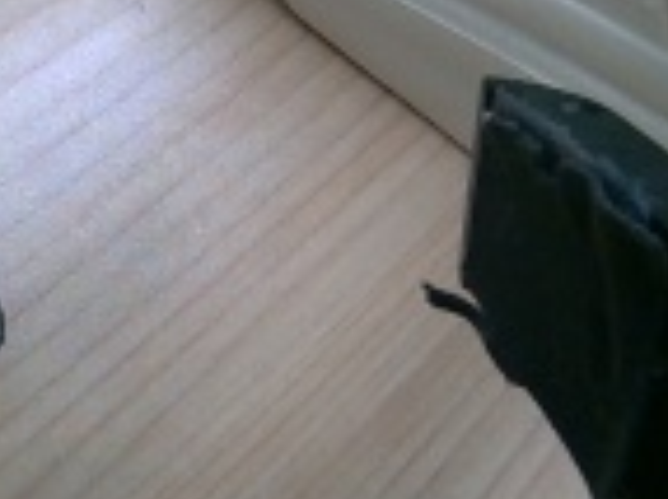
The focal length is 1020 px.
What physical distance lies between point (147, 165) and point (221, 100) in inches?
0.68

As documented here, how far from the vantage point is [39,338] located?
142mm

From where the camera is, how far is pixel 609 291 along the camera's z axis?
0.087 meters

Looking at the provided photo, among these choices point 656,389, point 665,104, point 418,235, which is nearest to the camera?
point 656,389

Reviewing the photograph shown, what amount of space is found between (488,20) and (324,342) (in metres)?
0.053

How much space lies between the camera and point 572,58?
5.83 inches

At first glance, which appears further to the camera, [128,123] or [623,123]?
[128,123]

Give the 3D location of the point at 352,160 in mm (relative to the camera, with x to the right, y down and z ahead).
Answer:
(2, -15, 167)

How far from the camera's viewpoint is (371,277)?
6.43 inches

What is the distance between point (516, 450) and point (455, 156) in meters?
0.047

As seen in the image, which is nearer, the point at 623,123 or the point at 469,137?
the point at 623,123

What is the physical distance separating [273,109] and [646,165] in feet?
0.275

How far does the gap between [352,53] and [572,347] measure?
0.087 meters

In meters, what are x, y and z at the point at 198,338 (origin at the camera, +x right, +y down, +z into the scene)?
(-0.020, 0.013, 0.151)

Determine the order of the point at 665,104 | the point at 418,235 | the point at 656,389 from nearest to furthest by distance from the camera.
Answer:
the point at 656,389
the point at 665,104
the point at 418,235

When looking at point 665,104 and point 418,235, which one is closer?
point 665,104

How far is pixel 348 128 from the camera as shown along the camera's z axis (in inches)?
6.64

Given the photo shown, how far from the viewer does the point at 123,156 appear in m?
0.154

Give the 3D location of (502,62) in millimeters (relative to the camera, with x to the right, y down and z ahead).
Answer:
(24, -28, 153)

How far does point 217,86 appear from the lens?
16.2 cm

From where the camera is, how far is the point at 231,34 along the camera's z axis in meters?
0.166

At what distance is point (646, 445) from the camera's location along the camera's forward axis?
85mm
